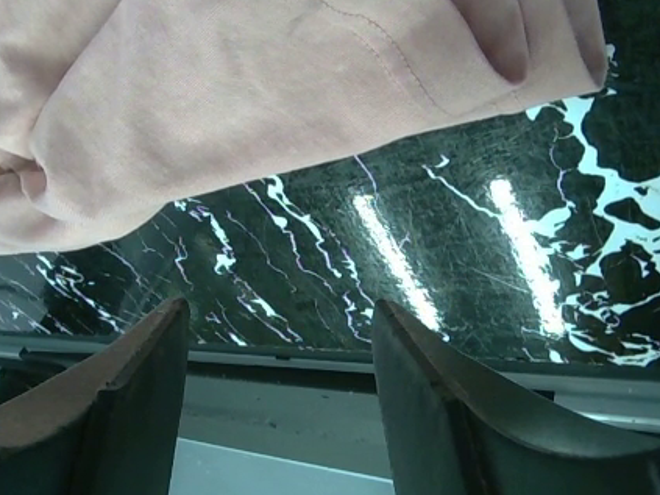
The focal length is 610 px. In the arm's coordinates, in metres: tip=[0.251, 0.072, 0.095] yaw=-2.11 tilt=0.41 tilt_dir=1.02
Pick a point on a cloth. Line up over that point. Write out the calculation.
Cloth: at (41, 44)
Where the gripper would land: (368, 136)
Offset right in the image ≈ -0.130 m
Offset up in the image ≈ -0.002 m
Image right, in the arm's axes = (cos(yaw), sin(yaw)) = (cos(-2.11), sin(-2.11)) = (-0.513, -0.858)
Image up, in the arm's axes = (-sin(yaw), cos(yaw)) = (0.858, -0.513)
Move = offset right · image right + offset up · image up = -0.130 · (-0.513, -0.858) + (-0.002) · (0.858, -0.513) = (0.065, 0.113) m
New position = tip + move = (0.251, 0.072) + (0.065, 0.113) = (0.316, 0.185) m
Distance to move = √(0.065² + 0.113²) = 0.130 m
Lined up before the move (within 0.02 m)? 0.130 ≥ 0.02, so no
